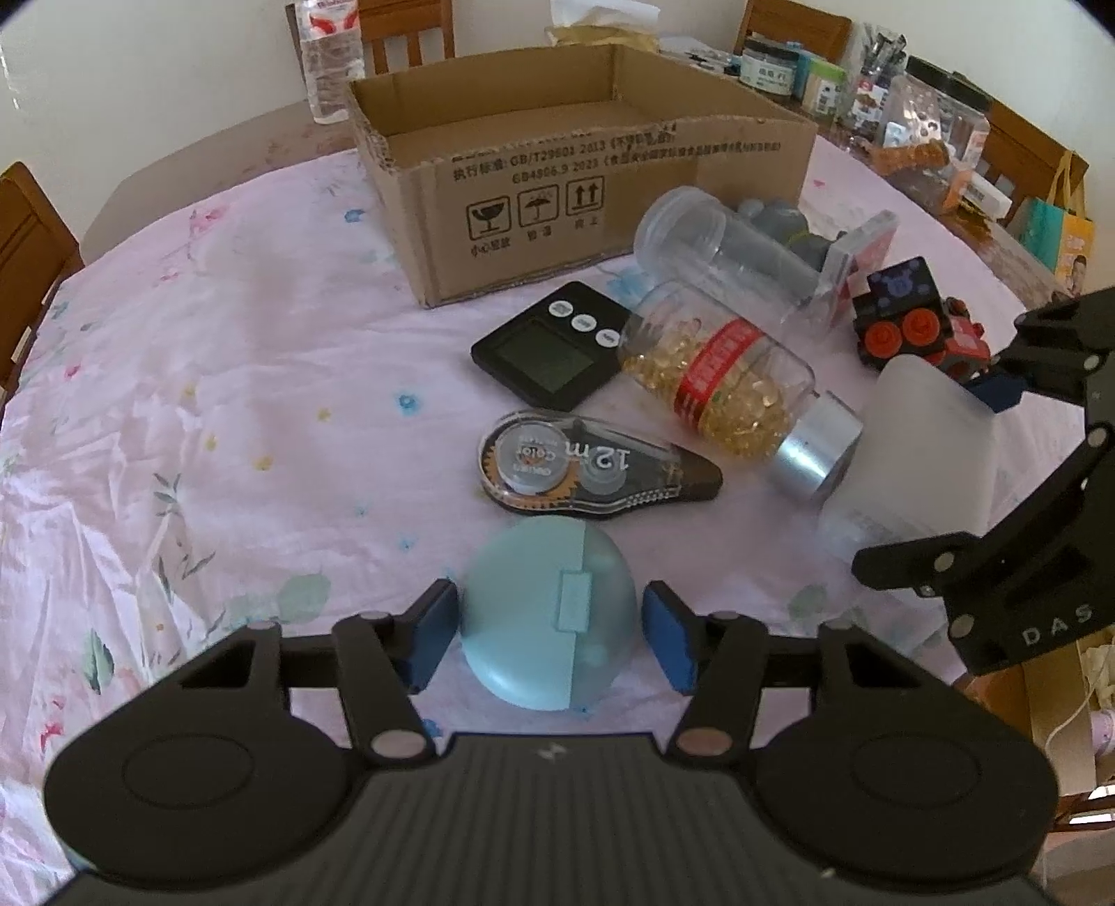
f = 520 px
### Scanning sideways across the image, starting from which edge, left or right, would the capsule bottle at column 732, row 391 turn up sooner?
right

### If this photo were rotated 180 degrees, which side of the black timer would the capsule bottle at column 732, row 391 be on: left or right?
left

